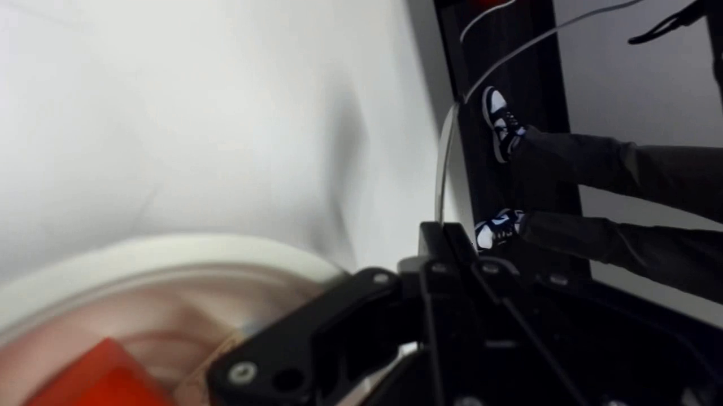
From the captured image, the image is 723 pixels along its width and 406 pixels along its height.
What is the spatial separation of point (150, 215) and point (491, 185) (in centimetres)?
147.4

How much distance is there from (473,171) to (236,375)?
4.668ft

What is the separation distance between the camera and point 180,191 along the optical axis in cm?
15.1

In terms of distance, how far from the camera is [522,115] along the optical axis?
1594mm

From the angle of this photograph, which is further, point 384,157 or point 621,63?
point 621,63

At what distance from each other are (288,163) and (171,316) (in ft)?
0.244

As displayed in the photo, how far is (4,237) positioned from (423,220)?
17.9 centimetres

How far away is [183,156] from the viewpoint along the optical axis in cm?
15.1

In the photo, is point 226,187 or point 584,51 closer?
point 226,187

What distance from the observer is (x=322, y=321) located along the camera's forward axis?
10.2cm

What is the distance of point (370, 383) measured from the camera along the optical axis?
122 millimetres

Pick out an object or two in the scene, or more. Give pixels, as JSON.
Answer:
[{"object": "red block", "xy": [108, 378]}]

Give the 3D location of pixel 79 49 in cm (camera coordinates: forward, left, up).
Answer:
(12.9, 8.8, 4.8)

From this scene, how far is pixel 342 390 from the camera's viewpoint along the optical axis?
0.109 metres

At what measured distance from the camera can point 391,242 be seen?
22.0 centimetres

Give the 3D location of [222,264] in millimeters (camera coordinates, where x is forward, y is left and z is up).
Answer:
(161, 55, -24)

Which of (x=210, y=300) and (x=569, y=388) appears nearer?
(x=569, y=388)

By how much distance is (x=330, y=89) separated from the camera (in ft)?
0.619
